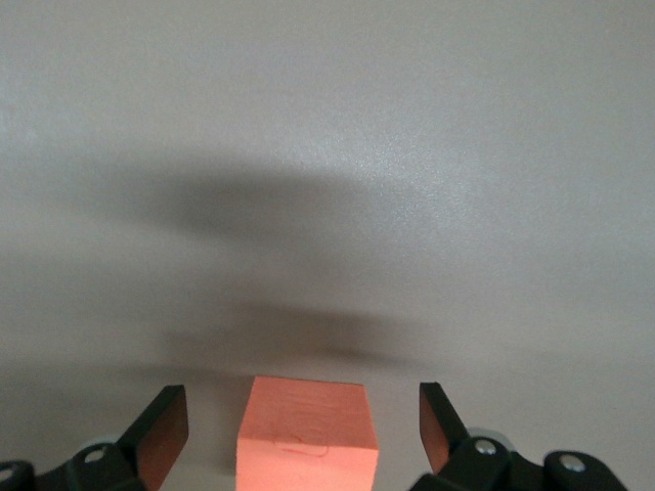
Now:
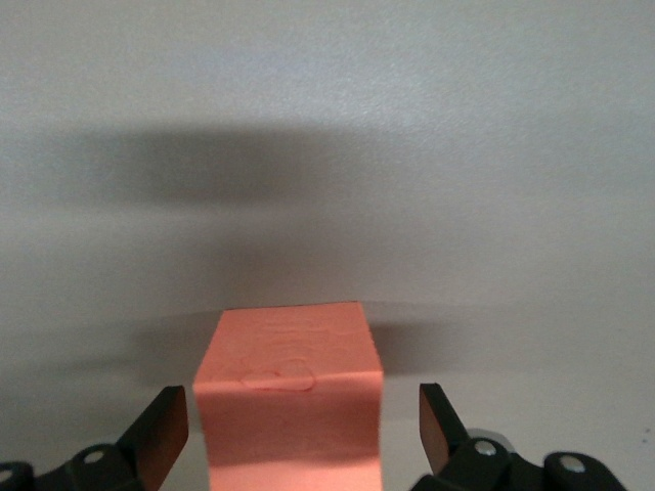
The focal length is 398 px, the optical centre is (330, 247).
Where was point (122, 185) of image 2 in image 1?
[213, 278]
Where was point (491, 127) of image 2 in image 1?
[493, 294]
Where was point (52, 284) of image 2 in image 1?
[136, 339]
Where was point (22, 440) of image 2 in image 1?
[68, 457]
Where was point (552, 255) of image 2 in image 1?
[523, 398]
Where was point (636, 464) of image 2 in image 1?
out of view
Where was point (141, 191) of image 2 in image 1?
[225, 285]
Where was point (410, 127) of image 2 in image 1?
[434, 282]
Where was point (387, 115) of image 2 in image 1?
[419, 270]
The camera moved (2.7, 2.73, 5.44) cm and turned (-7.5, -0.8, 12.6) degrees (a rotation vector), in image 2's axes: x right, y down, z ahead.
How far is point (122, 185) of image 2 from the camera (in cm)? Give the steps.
Same point in image 1: (213, 278)
Lens distortion: small
Without the rotation = (213, 278) rotated by (7.5, 0.8, -12.6) degrees = (223, 250)
Shift in x = 223 - 122 = 101 px
Pixels from centre = 223 - 330 = -107 px
Depth = (focal length * move right - pixels from centre * move ahead) / shift = (398 * 2.7 - (-107) * 5.44) / 101 = (1074.6 - (-582.08)) / 101 = 1656.68 / 101 = 16.4 cm
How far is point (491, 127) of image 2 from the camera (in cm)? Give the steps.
Same point in image 1: (493, 294)
Lens distortion: small
Without the rotation = (493, 294) rotated by (7.5, 0.8, -12.6) degrees = (500, 205)
Shift in y = 205 - 127 = 78 px
Pixels from centre = 205 - 247 = -42 px
Depth = (focal length * move down - pixels from centre * move ahead) / shift = (398 * 2.73 - (-42) * 5.44) / 78 = (1086.54 - (-228.48)) / 78 = 1315.02 / 78 = 16.9 cm
